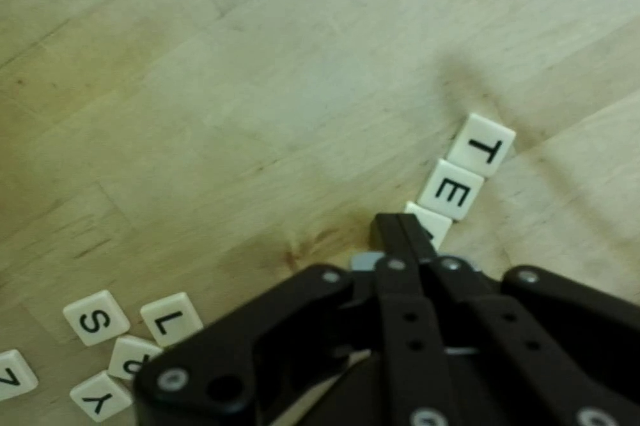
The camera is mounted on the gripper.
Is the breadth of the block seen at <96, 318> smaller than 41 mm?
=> yes
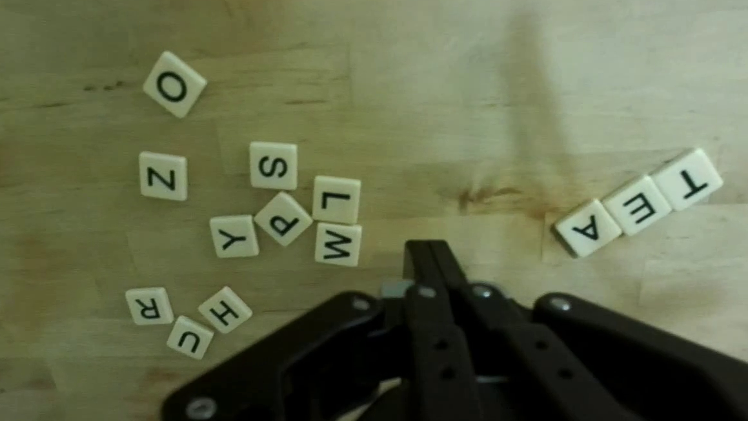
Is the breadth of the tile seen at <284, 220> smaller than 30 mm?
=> yes
